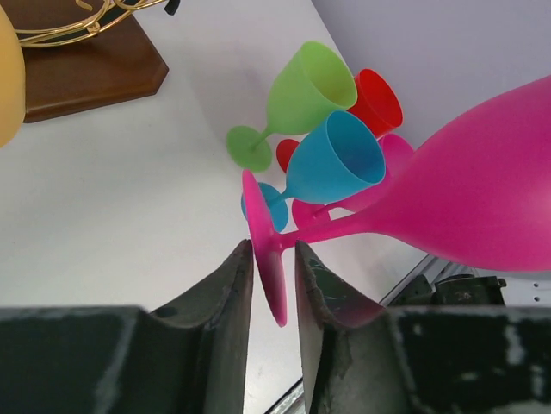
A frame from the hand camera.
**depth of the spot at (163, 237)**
Approximately 0.355 m.

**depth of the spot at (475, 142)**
Approximately 0.134 m.

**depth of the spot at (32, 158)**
Approximately 0.308 m.

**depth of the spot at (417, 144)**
Approximately 0.747 m.

